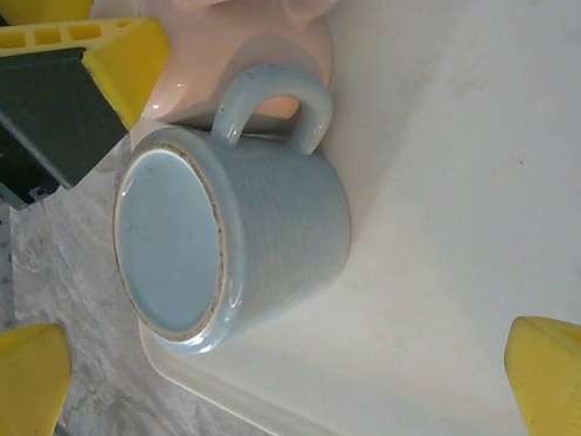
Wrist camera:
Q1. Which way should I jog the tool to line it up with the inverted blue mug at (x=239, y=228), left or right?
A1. From what I can see, left.

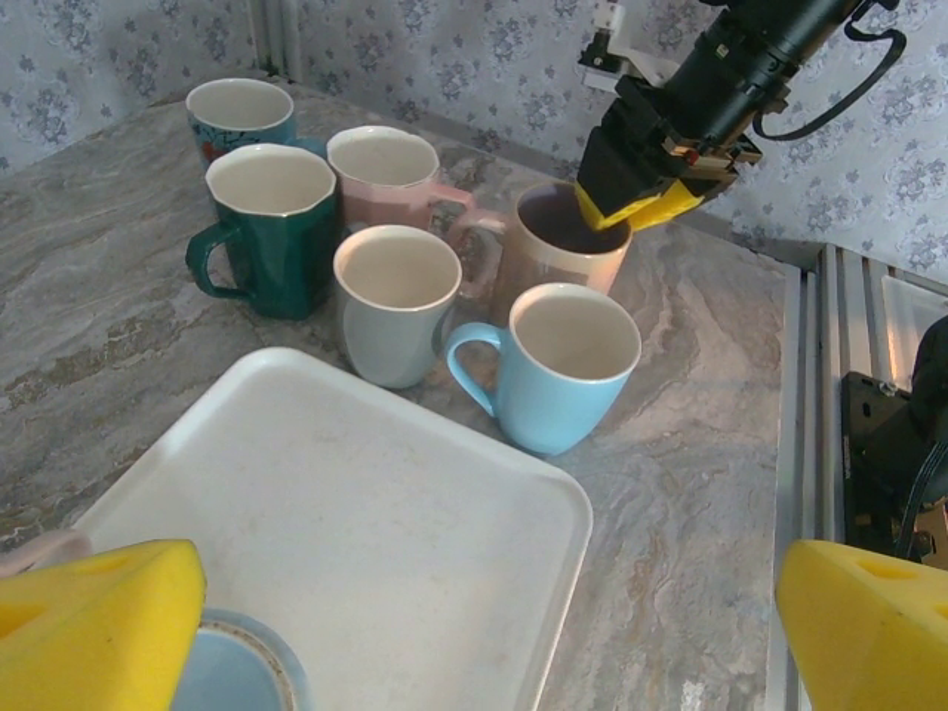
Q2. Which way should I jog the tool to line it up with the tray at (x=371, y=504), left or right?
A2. From what I can see, left.

